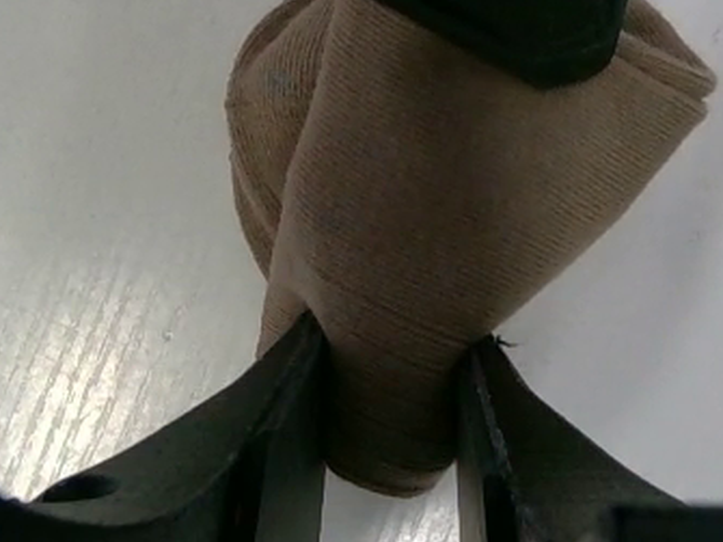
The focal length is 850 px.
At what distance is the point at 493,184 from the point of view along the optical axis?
0.117 meters

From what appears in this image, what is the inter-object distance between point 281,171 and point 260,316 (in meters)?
0.032

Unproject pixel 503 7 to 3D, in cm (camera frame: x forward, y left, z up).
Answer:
(10.5, -1.8, 3.4)

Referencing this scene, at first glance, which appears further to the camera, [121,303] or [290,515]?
[121,303]

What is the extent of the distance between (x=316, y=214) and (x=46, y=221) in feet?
0.201

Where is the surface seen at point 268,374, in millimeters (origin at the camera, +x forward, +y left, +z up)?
(113, 12, -13)

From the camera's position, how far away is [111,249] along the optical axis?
16.2cm

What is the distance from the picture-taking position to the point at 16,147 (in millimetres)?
159

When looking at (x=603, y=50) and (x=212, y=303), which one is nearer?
(x=603, y=50)

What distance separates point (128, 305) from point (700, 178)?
0.116 metres

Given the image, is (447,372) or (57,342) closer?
(447,372)

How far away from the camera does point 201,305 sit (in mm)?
163

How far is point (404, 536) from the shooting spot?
0.171 metres

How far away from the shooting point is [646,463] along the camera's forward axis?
0.172 m

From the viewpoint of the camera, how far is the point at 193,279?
6.42 inches

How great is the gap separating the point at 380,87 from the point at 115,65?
64mm

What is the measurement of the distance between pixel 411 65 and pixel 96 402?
92mm

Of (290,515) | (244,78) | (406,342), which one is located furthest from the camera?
(244,78)

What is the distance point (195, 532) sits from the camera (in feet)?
0.208

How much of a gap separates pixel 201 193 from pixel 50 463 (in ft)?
0.191

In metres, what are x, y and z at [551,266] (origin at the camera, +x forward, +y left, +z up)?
(0.126, -0.029, 0.001)

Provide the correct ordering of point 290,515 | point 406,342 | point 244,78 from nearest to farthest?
1. point 290,515
2. point 406,342
3. point 244,78

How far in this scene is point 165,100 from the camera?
0.159 m
